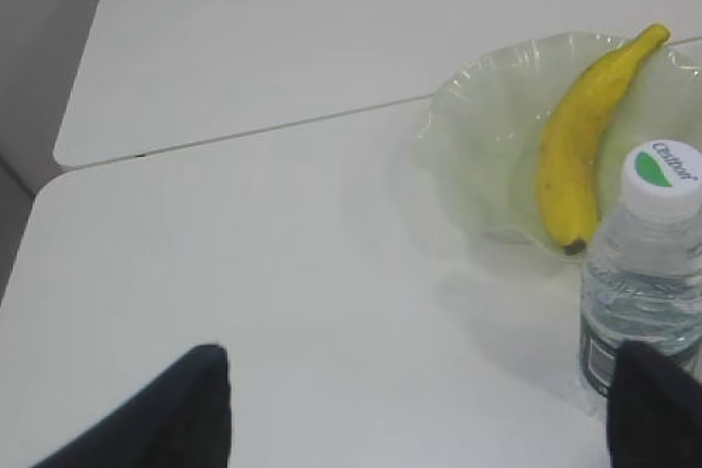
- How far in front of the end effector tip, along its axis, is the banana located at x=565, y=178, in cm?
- Approximately 32.2 cm.
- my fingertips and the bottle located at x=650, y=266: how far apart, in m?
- Approximately 0.205 m.
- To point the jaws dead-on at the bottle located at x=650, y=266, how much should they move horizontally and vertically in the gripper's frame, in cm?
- Right by 10.1 cm, then down by 5.7 cm.
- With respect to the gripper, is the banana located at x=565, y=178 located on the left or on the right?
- Right.
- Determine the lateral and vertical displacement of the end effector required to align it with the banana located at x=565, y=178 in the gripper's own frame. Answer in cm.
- Right by 9.8 cm, then down by 6.8 cm.
